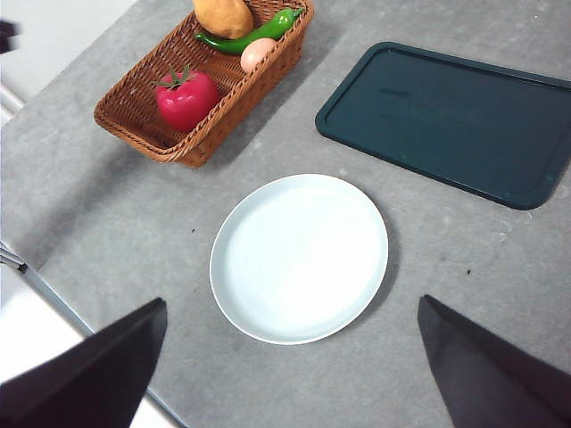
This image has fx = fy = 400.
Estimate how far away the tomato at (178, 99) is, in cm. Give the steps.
True size ≈ 7.6 cm
Opposite edges: (162, 116), (205, 74)
Size in the image = √((205 - 162)² + (116 - 74)²) = 60 px
Distance from the camera = focal length · true size / size in the image = 400 · 7.6 / 60 = 50.7 cm
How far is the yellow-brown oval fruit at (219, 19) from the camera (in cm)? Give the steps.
True size ≈ 7.7 cm
Opposite edges: (197, 19), (252, 19)
Size in the image = 252 - 197 = 55 px
Distance from the camera = focal length · true size / size in the image = 400 · 7.7 / 55 = 56.0 cm
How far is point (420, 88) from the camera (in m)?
0.482
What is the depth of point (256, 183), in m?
0.485
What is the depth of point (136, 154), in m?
0.571
